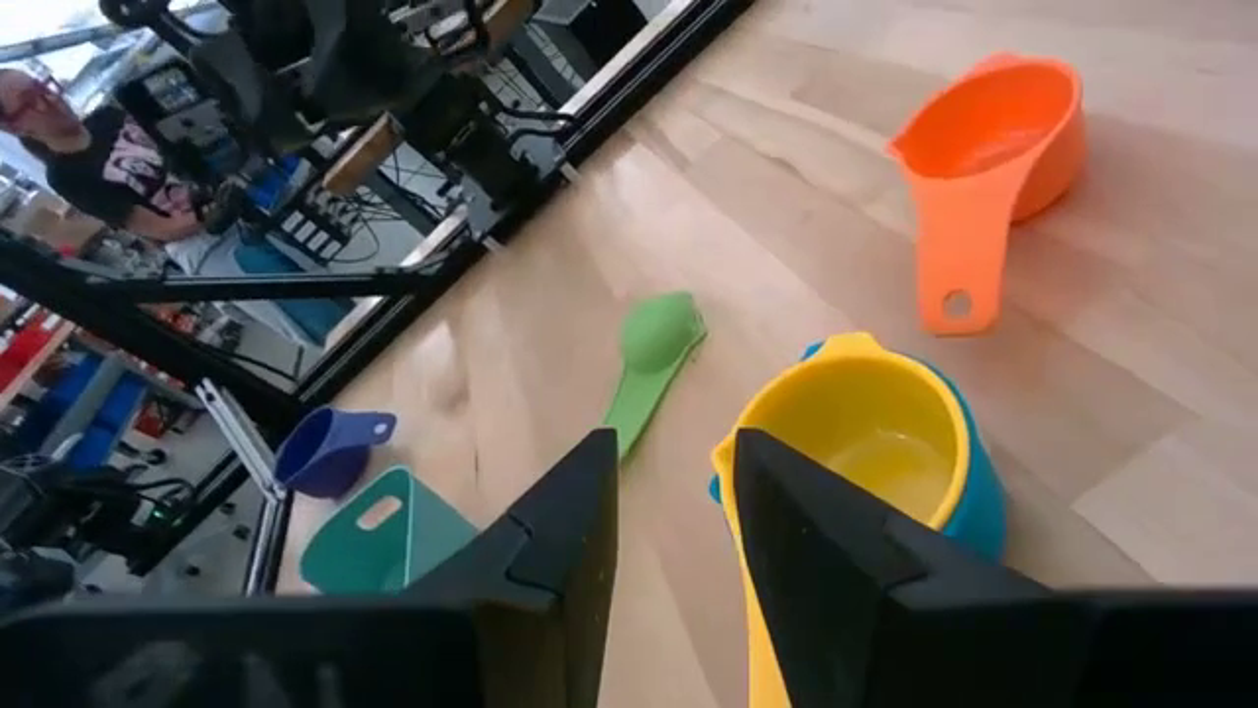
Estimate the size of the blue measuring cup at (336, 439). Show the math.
Actual size ≈ 8.3 cm
Endpoints: (299, 490), (358, 411)
Size in pixels = √((358 − 299)² + (490 − 411)²) = 99 px
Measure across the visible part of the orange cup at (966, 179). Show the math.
Actual size ≈ 6.8 cm
Endpoints: (895, 140), (1030, 215)
Size in pixels = √((1030 − 895)² + (215 − 140)²) = 154 px
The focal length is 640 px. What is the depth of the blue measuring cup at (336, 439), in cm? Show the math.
Distance = focal length × actual size ÷ size in pixels = 640 × 8.3 ÷ 99 = 53.7 cm
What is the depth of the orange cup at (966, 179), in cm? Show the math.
Distance = focal length × actual size ÷ size in pixels = 640 × 6.8 ÷ 154 = 28.3 cm
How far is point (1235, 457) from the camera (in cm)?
18.4
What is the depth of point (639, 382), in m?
0.374
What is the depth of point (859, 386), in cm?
22.0
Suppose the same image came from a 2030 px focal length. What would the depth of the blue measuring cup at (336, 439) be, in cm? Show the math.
Distance = focal length × actual size ÷ size in pixels = 2030 × 8.3 ÷ 99 = 170.2 cm
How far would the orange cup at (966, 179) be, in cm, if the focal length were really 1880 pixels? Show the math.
Distance = focal length × actual size ÷ size in pixels = 1880 × 6.8 ÷ 154 = 83.0 cm
